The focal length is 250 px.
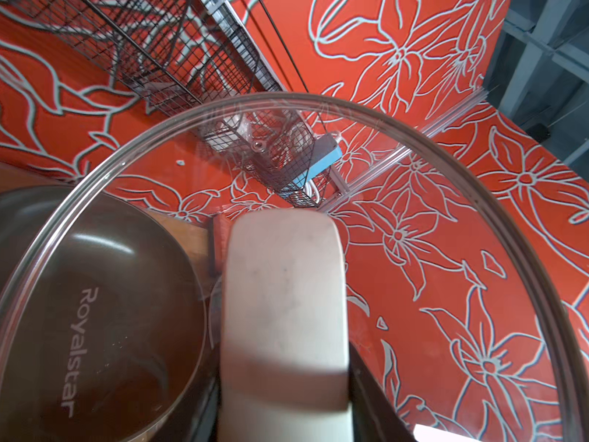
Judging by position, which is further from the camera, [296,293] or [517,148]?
[517,148]

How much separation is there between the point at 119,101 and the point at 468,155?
96.6 centimetres

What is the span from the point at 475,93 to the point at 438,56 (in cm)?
32.1

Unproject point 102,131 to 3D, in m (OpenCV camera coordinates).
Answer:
(-0.332, -0.144, 0.406)

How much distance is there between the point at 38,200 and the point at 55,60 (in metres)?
0.182

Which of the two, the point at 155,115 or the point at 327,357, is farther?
the point at 155,115

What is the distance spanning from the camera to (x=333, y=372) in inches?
2.92

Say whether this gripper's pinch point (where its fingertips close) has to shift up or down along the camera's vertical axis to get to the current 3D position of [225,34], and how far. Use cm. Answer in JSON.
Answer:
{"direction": "up", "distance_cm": 30.4}

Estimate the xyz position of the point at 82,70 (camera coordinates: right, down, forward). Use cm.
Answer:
(-30.3, -20.1, 33.3)

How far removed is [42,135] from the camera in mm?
367

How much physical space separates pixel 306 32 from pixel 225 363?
0.500 metres

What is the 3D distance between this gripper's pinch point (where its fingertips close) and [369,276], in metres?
0.839

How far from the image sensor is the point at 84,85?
34.7 cm

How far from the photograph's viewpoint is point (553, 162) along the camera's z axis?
734mm

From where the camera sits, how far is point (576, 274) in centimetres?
66.2

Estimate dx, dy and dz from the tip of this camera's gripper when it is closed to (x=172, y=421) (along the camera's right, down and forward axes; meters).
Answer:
(-0.026, -0.002, -0.037)

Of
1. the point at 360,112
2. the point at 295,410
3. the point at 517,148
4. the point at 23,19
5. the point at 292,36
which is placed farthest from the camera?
the point at 517,148

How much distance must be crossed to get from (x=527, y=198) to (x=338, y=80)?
651 millimetres

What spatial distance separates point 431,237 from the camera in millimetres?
826

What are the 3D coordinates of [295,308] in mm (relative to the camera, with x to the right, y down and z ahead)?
(0, 25, 76)

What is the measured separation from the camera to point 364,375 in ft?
0.258

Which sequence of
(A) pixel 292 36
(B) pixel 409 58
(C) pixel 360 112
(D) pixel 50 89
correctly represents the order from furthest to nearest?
(B) pixel 409 58 > (A) pixel 292 36 > (D) pixel 50 89 > (C) pixel 360 112

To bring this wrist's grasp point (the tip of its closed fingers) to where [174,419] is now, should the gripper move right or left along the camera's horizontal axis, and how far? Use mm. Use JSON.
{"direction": "left", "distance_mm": 26}

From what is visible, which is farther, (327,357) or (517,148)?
(517,148)

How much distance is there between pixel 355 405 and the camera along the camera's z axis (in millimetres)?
77

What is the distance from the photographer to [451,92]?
0.785 m

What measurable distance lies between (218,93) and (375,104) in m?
0.431
